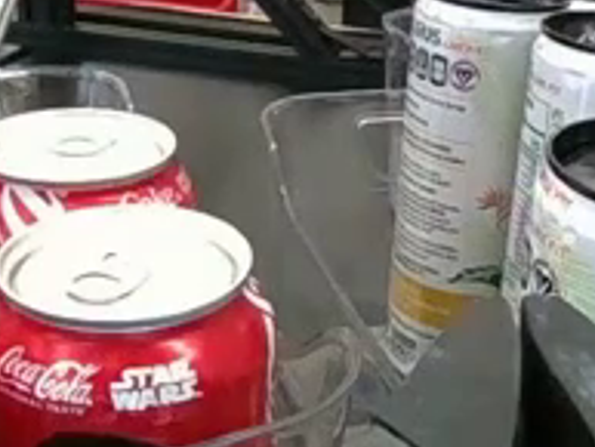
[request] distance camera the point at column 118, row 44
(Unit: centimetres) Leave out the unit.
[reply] 84.3
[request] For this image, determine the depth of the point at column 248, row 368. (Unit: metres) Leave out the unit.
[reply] 0.222
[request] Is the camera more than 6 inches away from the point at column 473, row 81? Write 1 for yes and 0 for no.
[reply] 1
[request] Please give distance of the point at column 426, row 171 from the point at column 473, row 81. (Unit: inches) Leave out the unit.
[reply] 1.4
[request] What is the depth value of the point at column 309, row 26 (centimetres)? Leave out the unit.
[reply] 83.8
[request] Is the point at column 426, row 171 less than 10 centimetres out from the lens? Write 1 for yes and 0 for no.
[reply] 0
